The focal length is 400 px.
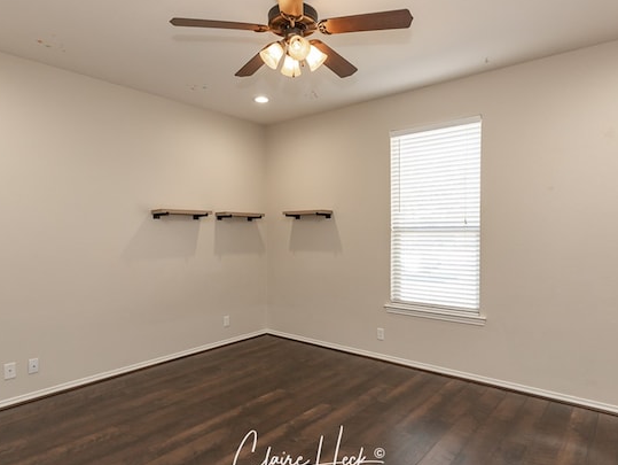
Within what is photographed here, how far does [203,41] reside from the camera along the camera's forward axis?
298 cm

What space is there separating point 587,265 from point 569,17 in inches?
69.4

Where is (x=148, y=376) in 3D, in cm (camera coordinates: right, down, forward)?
(-154, 138, 379)

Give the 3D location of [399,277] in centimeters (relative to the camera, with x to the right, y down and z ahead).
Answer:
(95, 47, 412)

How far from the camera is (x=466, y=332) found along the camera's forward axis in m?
3.63

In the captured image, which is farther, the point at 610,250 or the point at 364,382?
the point at 364,382

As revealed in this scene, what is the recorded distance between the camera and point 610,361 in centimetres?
294

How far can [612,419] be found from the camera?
2799 mm

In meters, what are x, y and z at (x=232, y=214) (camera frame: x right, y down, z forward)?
(-0.91, -0.21, 4.76)

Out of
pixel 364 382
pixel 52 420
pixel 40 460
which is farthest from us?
pixel 364 382

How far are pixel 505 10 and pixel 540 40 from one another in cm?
59

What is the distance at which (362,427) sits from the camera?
8.91 ft

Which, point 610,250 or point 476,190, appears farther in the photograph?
point 476,190

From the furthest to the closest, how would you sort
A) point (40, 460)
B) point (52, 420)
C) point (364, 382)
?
1. point (364, 382)
2. point (52, 420)
3. point (40, 460)

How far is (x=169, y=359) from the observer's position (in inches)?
166

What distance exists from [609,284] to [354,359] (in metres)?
2.37

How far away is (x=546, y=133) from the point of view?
3226 millimetres

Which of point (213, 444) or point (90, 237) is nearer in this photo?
point (213, 444)

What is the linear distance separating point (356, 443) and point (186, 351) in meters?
2.52

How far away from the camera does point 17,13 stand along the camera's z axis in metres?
2.62

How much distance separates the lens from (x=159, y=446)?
2.51m

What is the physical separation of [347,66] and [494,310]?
2.43 m

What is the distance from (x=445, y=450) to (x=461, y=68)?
9.79 ft
